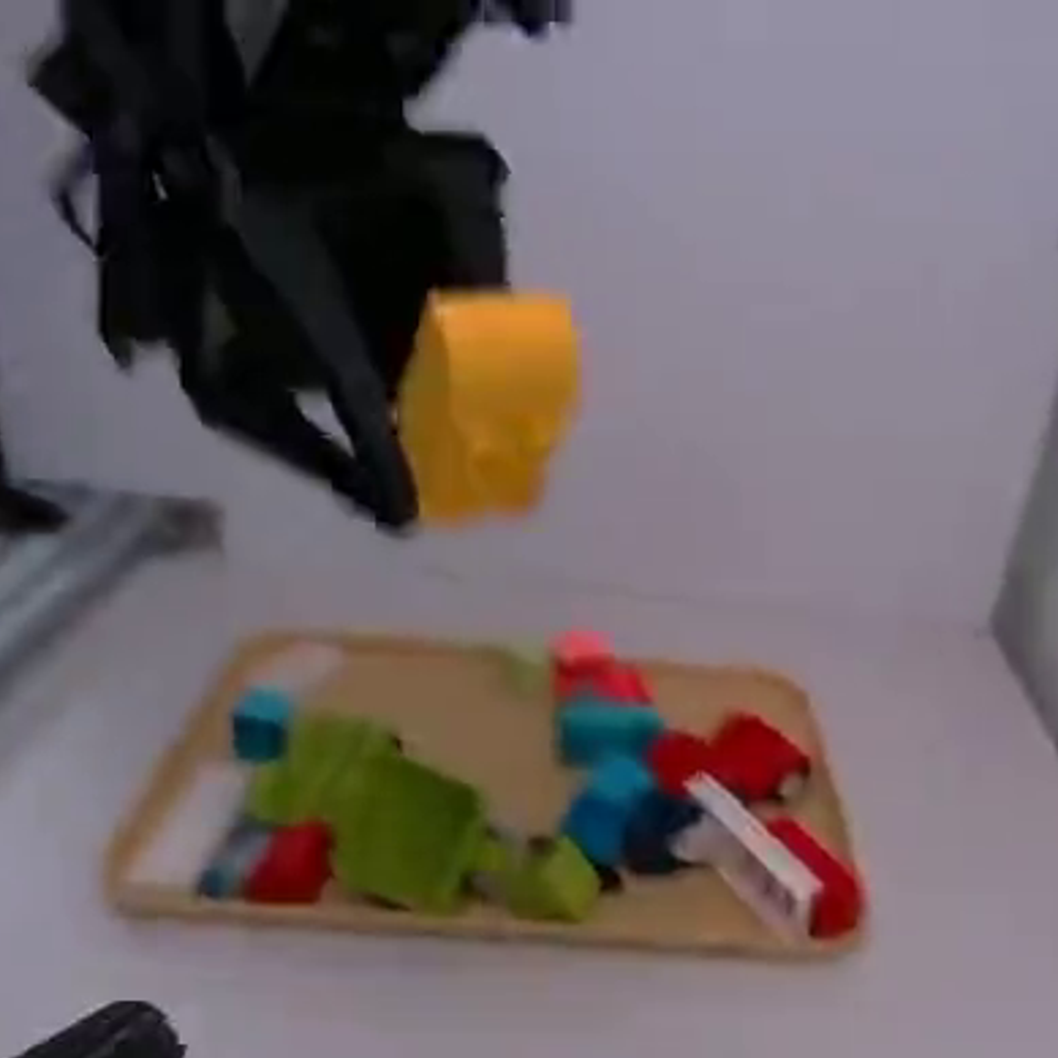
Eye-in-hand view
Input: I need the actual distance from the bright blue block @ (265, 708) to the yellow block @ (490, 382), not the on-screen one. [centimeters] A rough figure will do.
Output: 44 centimeters
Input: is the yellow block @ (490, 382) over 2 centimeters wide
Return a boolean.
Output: true
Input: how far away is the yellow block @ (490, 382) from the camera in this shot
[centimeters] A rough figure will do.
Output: 21 centimeters
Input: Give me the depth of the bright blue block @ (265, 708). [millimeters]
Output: 598 millimeters
